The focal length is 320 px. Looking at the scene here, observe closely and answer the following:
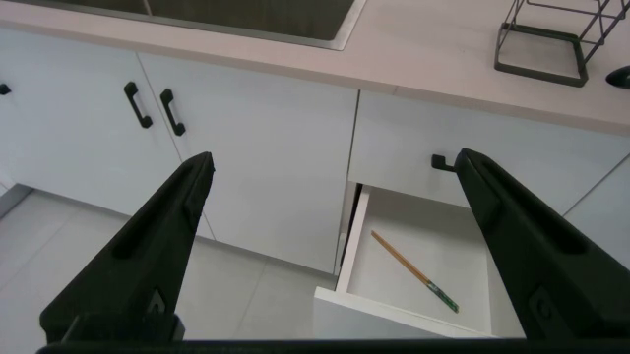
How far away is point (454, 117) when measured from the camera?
1.508 feet

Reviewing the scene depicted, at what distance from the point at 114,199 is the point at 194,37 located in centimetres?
68.5

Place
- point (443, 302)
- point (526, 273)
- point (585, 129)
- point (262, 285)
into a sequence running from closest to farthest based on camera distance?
point (526, 273)
point (585, 129)
point (443, 302)
point (262, 285)

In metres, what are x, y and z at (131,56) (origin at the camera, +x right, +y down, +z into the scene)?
(-0.314, -0.215, 0.547)

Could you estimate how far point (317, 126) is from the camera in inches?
21.37

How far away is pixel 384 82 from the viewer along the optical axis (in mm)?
437

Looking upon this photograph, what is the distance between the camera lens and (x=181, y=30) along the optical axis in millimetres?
538

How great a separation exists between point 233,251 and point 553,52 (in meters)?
0.979

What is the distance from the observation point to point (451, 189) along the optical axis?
56.3 cm

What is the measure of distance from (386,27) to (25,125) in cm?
93.1

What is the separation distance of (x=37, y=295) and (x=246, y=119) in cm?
99.5

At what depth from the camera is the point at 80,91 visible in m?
0.661

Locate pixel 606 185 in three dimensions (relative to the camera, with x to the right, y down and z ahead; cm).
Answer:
(44.1, 0.7, 47.0)

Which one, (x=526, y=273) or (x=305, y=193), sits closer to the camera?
(x=526, y=273)

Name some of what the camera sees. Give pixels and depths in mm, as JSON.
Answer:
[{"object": "drawer", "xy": [413, 294], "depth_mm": 661}]

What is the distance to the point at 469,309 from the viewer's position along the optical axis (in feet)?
2.115

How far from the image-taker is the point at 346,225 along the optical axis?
72.9cm

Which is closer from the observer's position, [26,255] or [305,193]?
[305,193]
